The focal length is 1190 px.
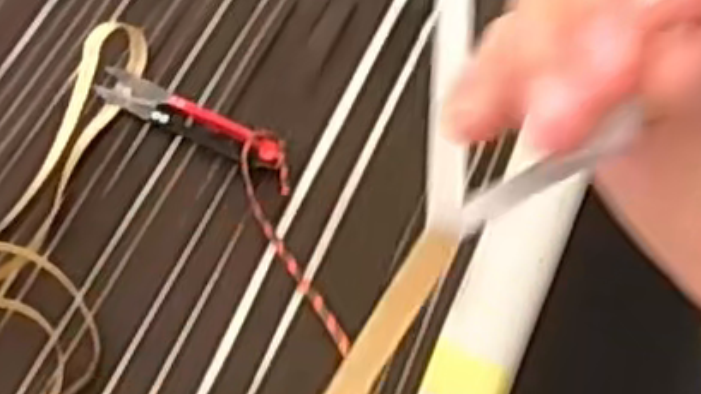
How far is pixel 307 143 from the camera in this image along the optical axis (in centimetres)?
59.0

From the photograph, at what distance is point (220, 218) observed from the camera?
0.564 meters

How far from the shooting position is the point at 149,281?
54.5cm

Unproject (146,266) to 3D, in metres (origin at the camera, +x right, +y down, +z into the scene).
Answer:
(-0.095, 0.032, 0.550)

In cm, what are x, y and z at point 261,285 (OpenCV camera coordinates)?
(-4.1, 4.0, 54.6)

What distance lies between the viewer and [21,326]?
527mm

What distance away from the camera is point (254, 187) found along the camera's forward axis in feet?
1.862

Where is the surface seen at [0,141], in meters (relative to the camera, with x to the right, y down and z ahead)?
(-0.175, -0.028, 0.585)

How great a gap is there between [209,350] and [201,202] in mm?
76

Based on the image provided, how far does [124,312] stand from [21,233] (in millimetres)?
67

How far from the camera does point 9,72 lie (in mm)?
607

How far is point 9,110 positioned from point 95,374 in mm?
156

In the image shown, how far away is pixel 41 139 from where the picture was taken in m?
0.584

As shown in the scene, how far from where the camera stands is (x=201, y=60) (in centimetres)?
61.8

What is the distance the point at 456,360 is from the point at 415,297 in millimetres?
224

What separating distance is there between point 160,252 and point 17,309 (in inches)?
2.72

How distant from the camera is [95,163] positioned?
579 millimetres

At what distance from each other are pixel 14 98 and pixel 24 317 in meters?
0.128
